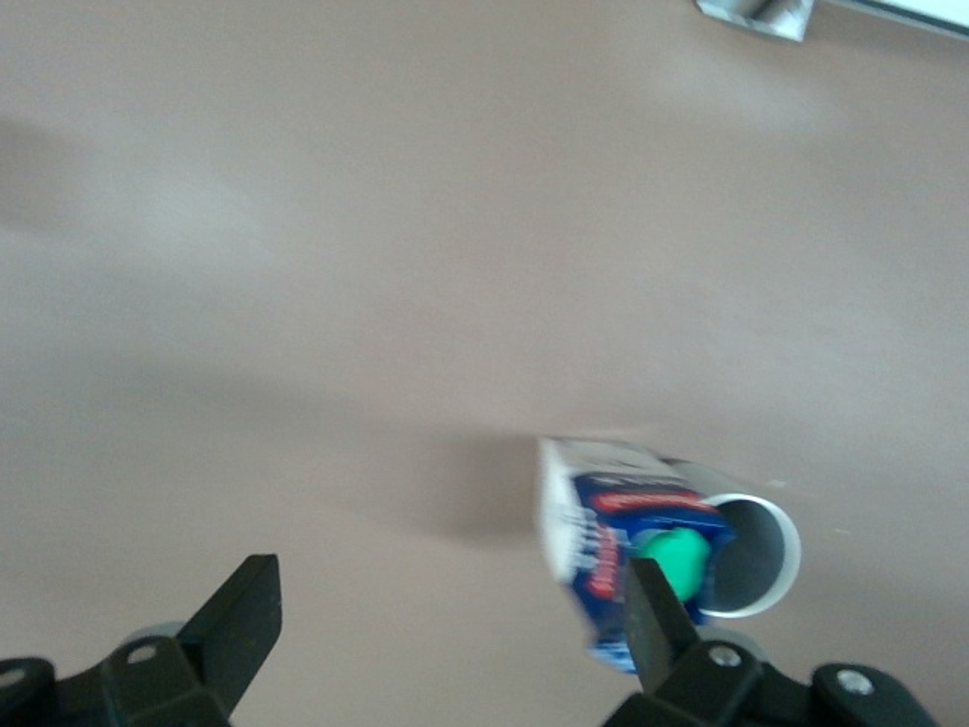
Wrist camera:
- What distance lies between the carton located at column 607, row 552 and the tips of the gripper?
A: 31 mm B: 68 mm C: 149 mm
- C
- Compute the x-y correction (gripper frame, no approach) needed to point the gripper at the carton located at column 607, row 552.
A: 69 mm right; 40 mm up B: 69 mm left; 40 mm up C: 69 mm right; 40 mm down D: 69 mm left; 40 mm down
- C
